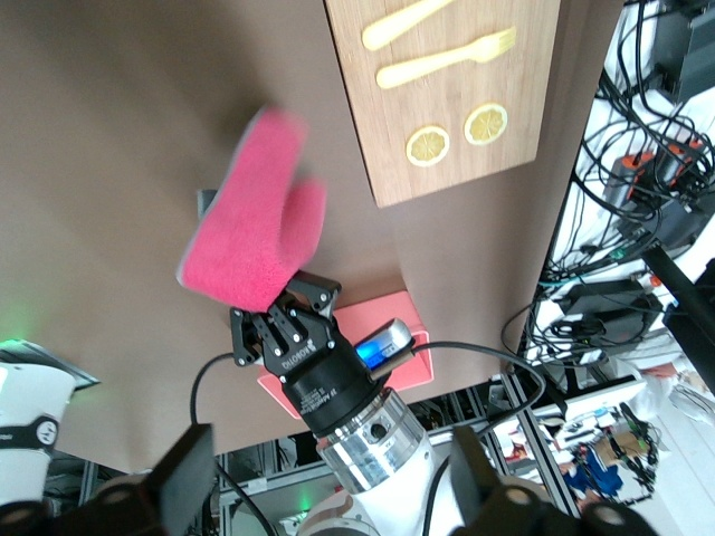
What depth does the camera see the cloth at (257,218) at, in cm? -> 32.5 cm.
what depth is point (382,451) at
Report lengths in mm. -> 353 mm.
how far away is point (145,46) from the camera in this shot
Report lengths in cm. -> 41.6 cm.
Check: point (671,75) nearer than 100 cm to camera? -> Yes.
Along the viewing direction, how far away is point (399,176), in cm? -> 62.0 cm.
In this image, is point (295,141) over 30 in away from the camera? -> No.
